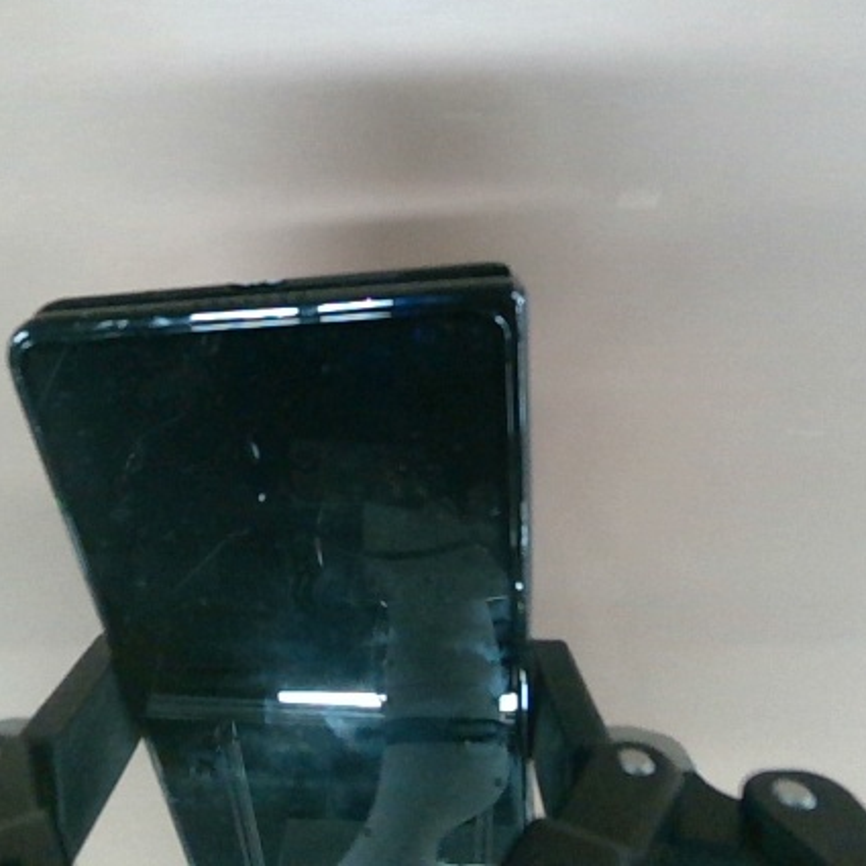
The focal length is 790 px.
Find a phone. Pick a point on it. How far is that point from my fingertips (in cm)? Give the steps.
Where the fingertips would meet: pixel (340, 667), depth ≈ 16.4 cm
Phone: pixel (286, 463), depth ≈ 11.5 cm
Ahead = object depth − fingertip depth = 11.5 − 16.4 = -4.9 cm
Right of the fingertips ≈ -0.5 cm
Down from the fingertips ≈ -4.8 cm
Total distance = √(ahead² + right² + down²) = √((-4.9)² + (-0.5)² + (-4.8)²) = 6.9 cm
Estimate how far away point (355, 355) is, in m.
0.107
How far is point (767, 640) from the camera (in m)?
0.292
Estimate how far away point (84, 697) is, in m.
0.128
